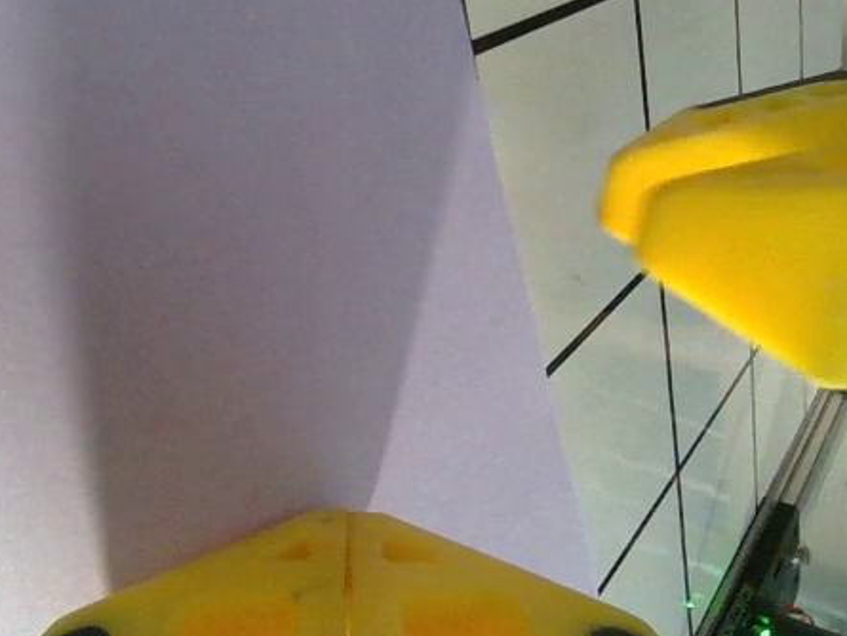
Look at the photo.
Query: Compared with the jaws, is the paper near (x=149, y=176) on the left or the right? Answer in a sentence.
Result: To line up with the paper near (x=149, y=176), the gripper must shift left.
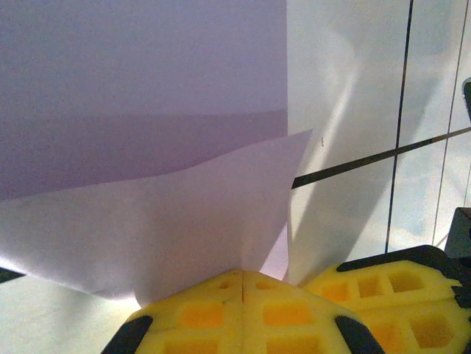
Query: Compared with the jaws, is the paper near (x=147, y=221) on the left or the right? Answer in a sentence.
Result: To line up with the paper near (x=147, y=221), the gripper must shift left.
